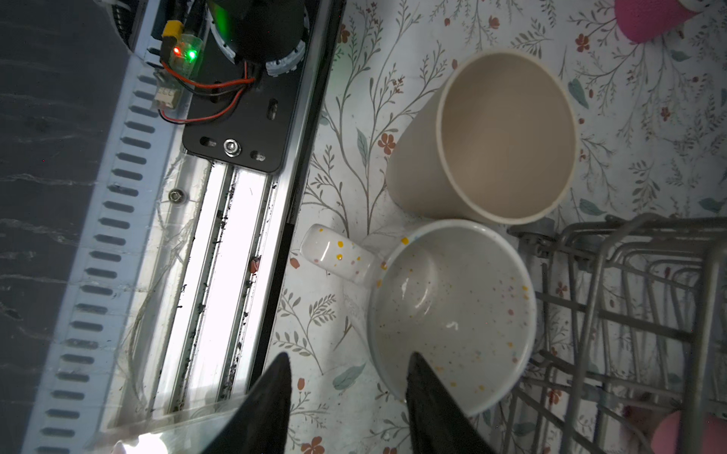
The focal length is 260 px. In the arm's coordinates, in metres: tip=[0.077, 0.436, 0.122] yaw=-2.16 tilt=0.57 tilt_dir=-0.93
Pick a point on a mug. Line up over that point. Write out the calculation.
Mug: at (440, 297)
Where the gripper would land: (318, 298)
Error right in the image ≈ 0.097 m
Error up in the image ≈ 0.000 m
Image right, in the arm's axes = (cos(yaw), sin(yaw)) = (cos(-2.16), sin(-2.16)) = (-0.556, -0.831)
Image up, in the arm's axes = (-sin(yaw), cos(yaw)) = (0.831, -0.556)
Move = error right × image right + error up × image up = 0.097 × (-0.556, -0.831) + 0.000 × (0.831, -0.556) = (-0.054, -0.081) m
Target = tip + move = (0.077, 0.436) + (-0.054, -0.081) = (0.023, 0.355) m
Distance to move = √((-0.054)² + (-0.081)²) = 0.097 m
Lined up already (within 0.02 m)? 0.097 ≥ 0.02, so no
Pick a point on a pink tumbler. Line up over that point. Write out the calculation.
Pink tumbler: at (645, 17)
Where the gripper would land: (318, 298)
Error right in the image ≈ 0.325 m
Error up in the image ≈ 0.250 m
Image right, in the arm's axes = (cos(yaw), sin(yaw)) = (cos(-2.16), sin(-2.16)) = (-0.556, -0.831)
Image up, in the arm's axes = (-sin(yaw), cos(yaw)) = (0.831, -0.556)
Move = error right × image right + error up × image up = 0.325 × (-0.556, -0.831) + 0.250 × (0.831, -0.556) = (0.027, -0.409) m
Target = tip + move = (0.077, 0.436) + (0.027, -0.409) = (0.104, 0.027) m
Distance to move = √(0.027² + (-0.409)²) = 0.410 m
Lined up already (within 0.02 m)? 0.410 ≥ 0.02, so no
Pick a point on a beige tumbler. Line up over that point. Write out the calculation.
Beige tumbler: at (501, 148)
Where the gripper would land: (318, 298)
Error right in the image ≈ 0.109 m
Error up in the image ≈ 0.097 m
Image right, in the arm's axes = (cos(yaw), sin(yaw)) = (cos(-2.16), sin(-2.16)) = (-0.556, -0.831)
Image up, in the arm's axes = (-sin(yaw), cos(yaw)) = (0.831, -0.556)
Move = error right × image right + error up × image up = 0.109 × (-0.556, -0.831) + 0.097 × (0.831, -0.556) = (0.020, -0.145) m
Target = tip + move = (0.077, 0.436) + (0.020, -0.145) = (0.097, 0.291) m
Distance to move = √(0.020² + (-0.145)²) = 0.146 m
Lined up already (within 0.02 m)? 0.146 ≥ 0.02, so no
